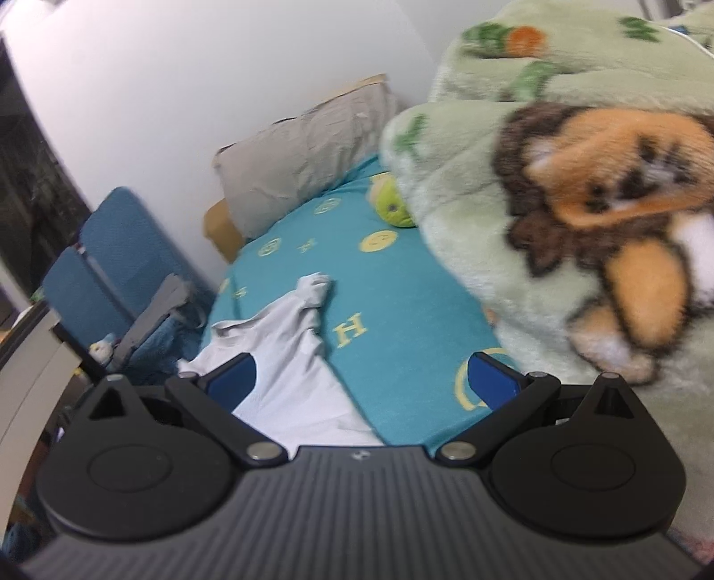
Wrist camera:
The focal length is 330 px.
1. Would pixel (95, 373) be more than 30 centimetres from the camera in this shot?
Yes.
